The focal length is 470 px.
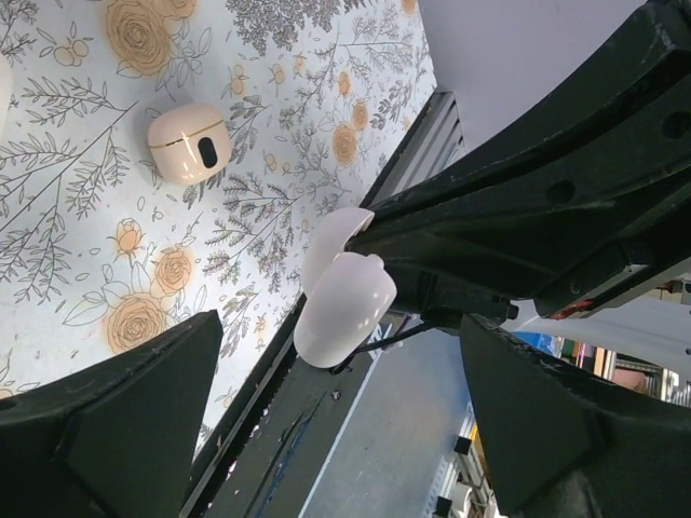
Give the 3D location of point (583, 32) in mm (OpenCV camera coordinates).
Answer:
(278, -264, 540)

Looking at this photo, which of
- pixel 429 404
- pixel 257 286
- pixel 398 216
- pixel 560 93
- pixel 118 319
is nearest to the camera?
pixel 560 93

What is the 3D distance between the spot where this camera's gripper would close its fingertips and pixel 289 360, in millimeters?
280

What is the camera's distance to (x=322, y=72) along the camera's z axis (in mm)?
413

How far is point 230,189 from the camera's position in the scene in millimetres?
337

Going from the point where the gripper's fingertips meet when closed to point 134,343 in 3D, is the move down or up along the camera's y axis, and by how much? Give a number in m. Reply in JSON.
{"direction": "down", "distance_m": 0.032}

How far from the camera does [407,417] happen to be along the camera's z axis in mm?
636

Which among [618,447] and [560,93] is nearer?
[618,447]

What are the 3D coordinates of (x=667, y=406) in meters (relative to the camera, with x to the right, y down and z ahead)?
(0.053, 0.024, 0.075)

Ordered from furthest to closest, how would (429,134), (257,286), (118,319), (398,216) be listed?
(429,134)
(257,286)
(118,319)
(398,216)

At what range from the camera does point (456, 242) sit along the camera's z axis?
6.88 inches

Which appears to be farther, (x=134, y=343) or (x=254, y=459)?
(x=254, y=459)

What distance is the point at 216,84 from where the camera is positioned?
0.32 m

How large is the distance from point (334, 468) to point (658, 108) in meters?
0.46

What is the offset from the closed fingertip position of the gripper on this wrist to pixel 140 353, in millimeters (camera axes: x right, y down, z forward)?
(-43, 1, -46)

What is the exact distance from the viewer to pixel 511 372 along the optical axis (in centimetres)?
10.2

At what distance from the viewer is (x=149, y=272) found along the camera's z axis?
0.944 ft

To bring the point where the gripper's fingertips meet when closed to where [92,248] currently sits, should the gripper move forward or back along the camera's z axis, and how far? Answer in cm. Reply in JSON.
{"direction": "forward", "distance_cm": 10.7}

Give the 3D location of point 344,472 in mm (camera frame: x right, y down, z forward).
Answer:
(-1, 235, 506)

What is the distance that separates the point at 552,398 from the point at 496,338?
0.03 metres

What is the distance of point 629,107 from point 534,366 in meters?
0.09

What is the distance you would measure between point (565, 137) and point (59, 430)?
0.15 m

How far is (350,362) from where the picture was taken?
0.49m

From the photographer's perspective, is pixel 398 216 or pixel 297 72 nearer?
pixel 398 216

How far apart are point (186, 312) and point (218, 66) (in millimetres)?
169

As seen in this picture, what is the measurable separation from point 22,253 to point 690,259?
279 mm

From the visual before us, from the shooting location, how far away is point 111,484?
7.9cm
